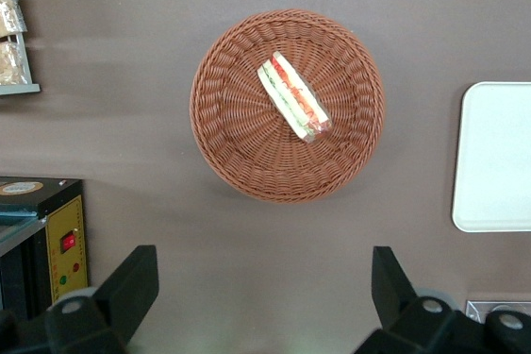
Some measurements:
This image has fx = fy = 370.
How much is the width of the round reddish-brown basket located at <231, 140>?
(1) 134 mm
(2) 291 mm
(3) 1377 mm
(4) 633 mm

(2)

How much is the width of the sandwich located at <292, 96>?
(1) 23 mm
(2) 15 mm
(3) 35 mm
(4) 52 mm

(4)

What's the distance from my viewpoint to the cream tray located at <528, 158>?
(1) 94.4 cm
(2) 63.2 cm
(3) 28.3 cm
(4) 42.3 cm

(2)

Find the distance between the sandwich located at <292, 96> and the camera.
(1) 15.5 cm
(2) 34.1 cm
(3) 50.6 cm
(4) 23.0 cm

(3)

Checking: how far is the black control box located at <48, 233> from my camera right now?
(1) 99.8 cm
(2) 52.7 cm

(2)

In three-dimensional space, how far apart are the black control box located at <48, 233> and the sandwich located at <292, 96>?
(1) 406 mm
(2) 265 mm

(1)

